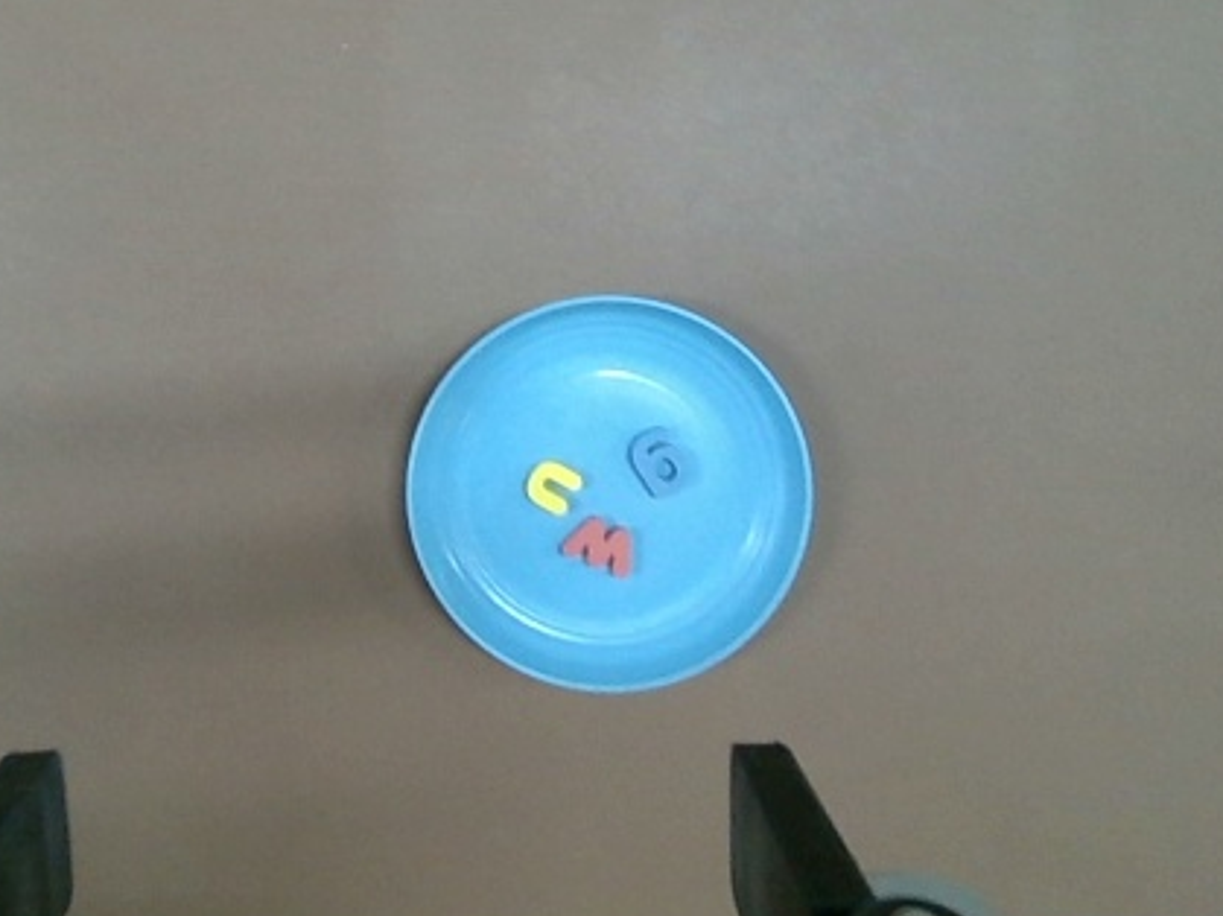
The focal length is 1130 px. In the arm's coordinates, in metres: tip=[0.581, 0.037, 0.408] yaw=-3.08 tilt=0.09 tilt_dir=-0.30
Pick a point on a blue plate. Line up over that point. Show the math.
Blue plate: at (608, 479)
Spot straight below the gripper: (518, 403)
Error right in the picture ≈ 0.045 m
Error up in the picture ≈ -0.039 m
Picture right, in the arm's axes = (cos(yaw), sin(yaw)) = (cos(-3.08), sin(-3.08)) = (-0.998, -0.062)
Picture up, in the arm's axes = (-sin(yaw), cos(yaw)) = (0.062, -0.998)
Move = error right · picture right + error up · picture up = 0.045 · (-0.998, -0.062) + (-0.039) · (0.062, -0.998) = (-0.047, 0.036) m
New position = tip + move = (0.581, 0.037) + (-0.047, 0.036) = (0.534, 0.073) m
Distance to move = √((-0.047)² + 0.036²) = 0.059 m
Lined up already (within 0.02 m)? 0.059 ≥ 0.02, so no
